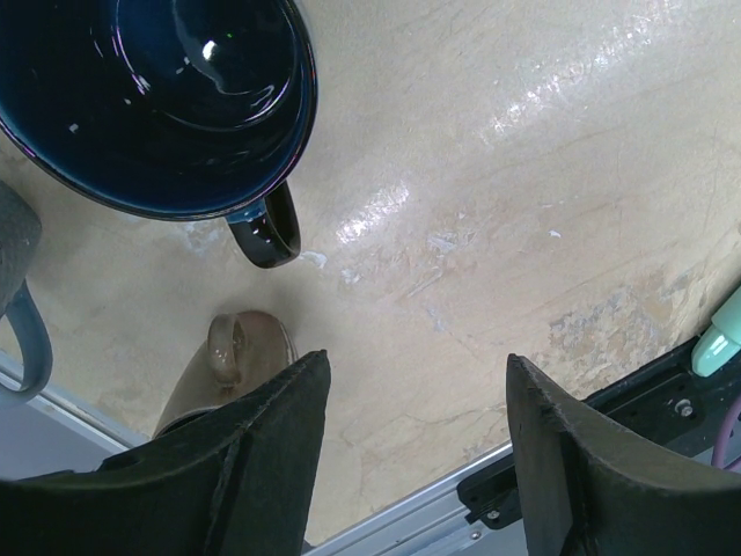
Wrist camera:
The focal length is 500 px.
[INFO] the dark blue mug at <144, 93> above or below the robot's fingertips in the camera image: above
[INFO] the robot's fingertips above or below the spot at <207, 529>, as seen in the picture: above
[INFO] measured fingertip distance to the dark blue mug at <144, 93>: 0.167 m
